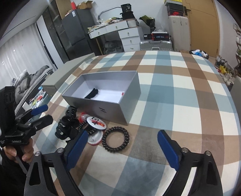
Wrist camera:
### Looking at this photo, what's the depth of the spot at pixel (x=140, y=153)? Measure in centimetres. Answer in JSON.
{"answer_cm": 13.6}

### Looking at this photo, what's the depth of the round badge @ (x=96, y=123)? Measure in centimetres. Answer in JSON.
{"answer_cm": 17.2}

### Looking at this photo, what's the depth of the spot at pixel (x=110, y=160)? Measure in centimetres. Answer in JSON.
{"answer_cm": 13.9}

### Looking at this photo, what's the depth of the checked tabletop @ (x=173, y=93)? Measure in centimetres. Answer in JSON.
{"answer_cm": 20.2}

